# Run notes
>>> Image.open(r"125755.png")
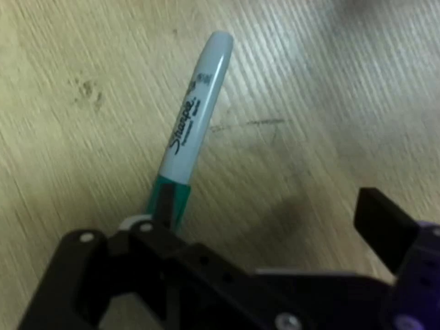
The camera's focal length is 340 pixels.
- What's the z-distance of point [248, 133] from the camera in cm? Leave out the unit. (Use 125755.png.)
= 20.0
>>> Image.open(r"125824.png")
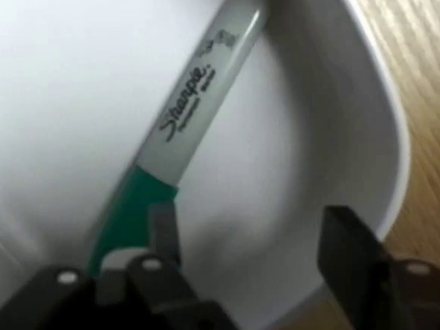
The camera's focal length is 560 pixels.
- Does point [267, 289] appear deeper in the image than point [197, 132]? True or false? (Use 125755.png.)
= False.
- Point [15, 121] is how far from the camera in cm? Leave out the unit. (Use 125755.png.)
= 19.4
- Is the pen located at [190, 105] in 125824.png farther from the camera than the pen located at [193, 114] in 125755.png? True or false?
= True.
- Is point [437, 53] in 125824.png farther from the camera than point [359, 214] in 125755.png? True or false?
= True.
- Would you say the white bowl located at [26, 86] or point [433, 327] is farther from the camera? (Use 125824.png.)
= white bowl located at [26, 86]
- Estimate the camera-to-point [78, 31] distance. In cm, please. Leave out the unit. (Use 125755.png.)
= 19.2
